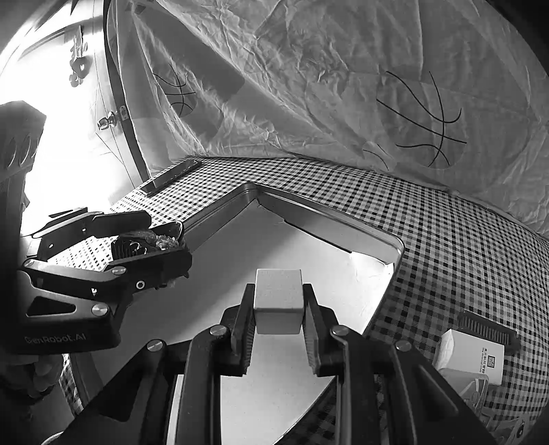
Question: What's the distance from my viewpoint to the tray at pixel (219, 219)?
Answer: around 246 millimetres

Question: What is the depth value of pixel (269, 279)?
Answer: around 110 millimetres

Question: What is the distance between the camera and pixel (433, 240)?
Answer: around 217 millimetres

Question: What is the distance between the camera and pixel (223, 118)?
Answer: around 394 millimetres

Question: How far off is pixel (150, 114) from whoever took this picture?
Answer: around 467 millimetres

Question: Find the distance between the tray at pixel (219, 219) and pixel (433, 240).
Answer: around 273 millimetres

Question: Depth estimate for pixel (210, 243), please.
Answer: around 240 millimetres

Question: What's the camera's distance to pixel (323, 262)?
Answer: around 210 millimetres

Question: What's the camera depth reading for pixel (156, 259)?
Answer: around 100 millimetres

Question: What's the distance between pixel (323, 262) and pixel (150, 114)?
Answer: around 629 millimetres

